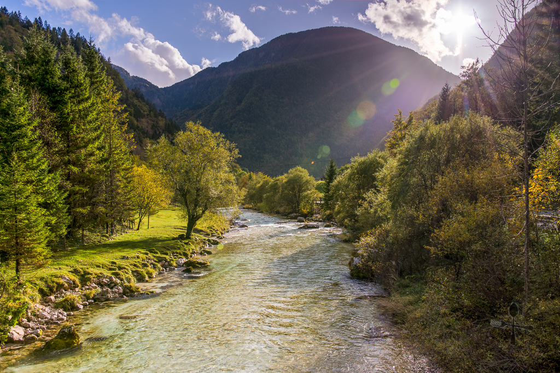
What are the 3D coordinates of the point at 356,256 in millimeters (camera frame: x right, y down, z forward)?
(6657, 6112, 23328)

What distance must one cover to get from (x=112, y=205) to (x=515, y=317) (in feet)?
101

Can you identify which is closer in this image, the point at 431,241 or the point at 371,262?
the point at 431,241

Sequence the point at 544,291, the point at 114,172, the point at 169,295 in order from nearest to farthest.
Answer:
the point at 544,291, the point at 169,295, the point at 114,172

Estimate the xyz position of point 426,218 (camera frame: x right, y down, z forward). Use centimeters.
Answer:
(874, 189, 1608)

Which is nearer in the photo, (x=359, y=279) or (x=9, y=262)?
(x=9, y=262)

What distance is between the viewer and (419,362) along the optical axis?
9844mm

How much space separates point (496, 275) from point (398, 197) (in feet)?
39.9

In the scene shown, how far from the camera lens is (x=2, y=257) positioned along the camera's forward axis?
1323 cm

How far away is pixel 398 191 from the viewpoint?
22.2 meters

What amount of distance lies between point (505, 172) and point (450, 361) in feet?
34.6

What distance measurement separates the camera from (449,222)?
13.6 meters

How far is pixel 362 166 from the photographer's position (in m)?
42.1

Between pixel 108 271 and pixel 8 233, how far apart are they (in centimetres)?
758

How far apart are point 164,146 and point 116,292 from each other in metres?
19.1

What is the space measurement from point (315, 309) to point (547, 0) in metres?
53.5

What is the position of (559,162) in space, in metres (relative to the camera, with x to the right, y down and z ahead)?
(10.28, -0.88, 9.89)

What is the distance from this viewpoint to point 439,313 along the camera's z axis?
11.3 metres

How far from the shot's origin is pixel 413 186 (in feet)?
66.4

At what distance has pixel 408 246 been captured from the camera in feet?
55.7

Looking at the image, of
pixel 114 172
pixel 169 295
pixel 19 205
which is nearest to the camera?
pixel 19 205

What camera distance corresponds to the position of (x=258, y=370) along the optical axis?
9.70 meters
